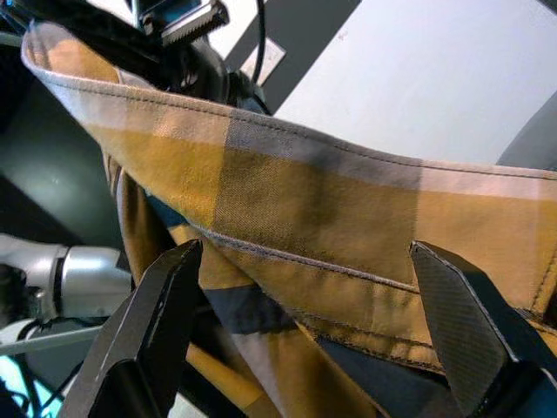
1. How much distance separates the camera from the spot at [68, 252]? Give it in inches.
11.9 in.
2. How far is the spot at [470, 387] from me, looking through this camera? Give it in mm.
77 mm.
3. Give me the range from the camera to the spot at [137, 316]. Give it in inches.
2.9 in.
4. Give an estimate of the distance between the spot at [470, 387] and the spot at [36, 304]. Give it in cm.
31.2 cm.
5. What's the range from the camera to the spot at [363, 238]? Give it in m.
0.125 m.
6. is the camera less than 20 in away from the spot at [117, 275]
Yes.
